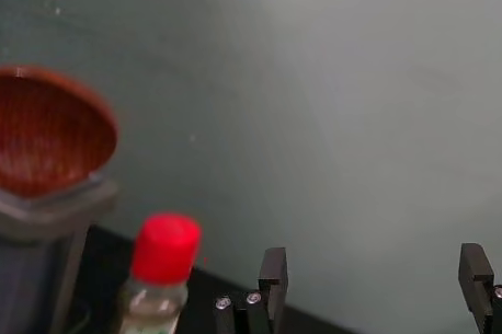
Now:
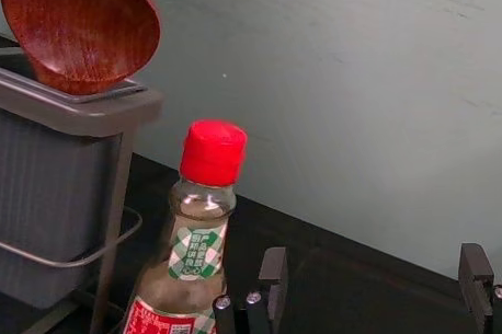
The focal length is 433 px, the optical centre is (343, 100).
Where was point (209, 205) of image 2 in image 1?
[159, 304]
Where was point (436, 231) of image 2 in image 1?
[406, 296]
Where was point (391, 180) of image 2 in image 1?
[360, 243]
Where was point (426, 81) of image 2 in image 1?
[394, 145]
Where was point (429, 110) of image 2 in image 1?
[397, 173]
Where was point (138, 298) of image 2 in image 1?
out of view
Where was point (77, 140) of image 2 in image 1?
[25, 243]
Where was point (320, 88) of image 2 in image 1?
[290, 150]
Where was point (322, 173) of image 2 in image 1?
[291, 236]
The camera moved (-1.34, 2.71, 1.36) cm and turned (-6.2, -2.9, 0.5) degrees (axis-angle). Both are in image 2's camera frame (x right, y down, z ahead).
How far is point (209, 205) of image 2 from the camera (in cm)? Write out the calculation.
In image 1: (159, 304)
Lens distortion: small
Corrected for the turn = (159, 304) rotated by (6.2, 2.9, -0.5) degrees = (193, 247)
Disparity in y = 247 - 205 = 42 px
Pixels from centre = 247 - 100 = 147 px
Depth = (focal length * move down - pixels from centre * move ahead) / disparity = (433 * 2.71 - 147 * 1.36) / 42 = (1173.43 - 199.92) / 42 = 973.51 / 42 = 23.2 cm
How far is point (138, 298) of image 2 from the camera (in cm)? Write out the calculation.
In image 1: out of view, so can't triangulate
Depth: about 22.1 cm
